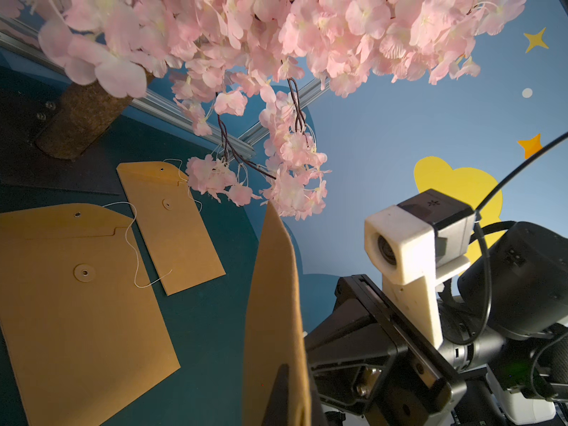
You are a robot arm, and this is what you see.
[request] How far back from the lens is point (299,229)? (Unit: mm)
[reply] 798 mm
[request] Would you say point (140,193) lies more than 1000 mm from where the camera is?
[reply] no
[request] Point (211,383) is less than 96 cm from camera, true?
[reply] yes
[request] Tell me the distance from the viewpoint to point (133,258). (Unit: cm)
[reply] 38.4 cm
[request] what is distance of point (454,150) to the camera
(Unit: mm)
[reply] 637 mm
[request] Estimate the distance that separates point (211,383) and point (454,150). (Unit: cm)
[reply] 76.7 cm
